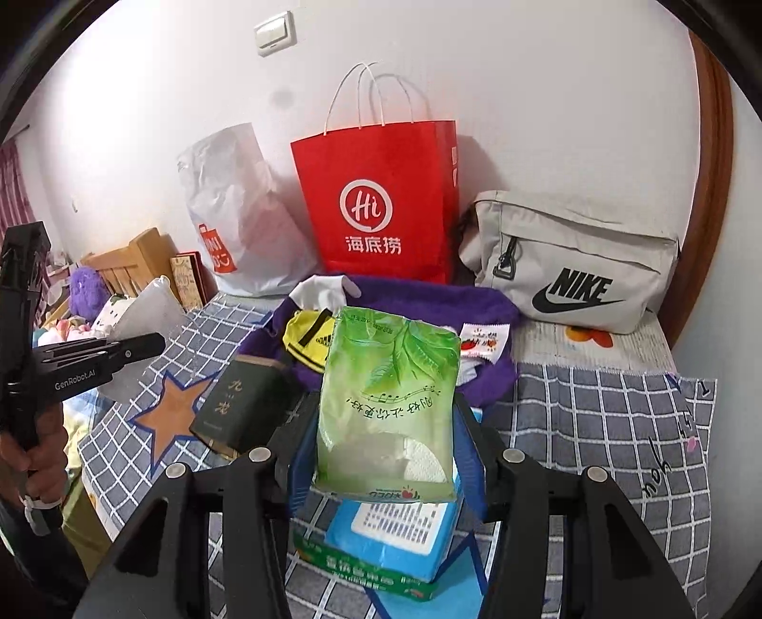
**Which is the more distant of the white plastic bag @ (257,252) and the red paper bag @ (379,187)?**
white plastic bag

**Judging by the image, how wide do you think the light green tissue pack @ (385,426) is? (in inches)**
1.9

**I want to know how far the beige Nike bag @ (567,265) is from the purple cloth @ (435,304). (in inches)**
8.2

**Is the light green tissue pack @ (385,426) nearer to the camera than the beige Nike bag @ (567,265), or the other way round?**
light green tissue pack

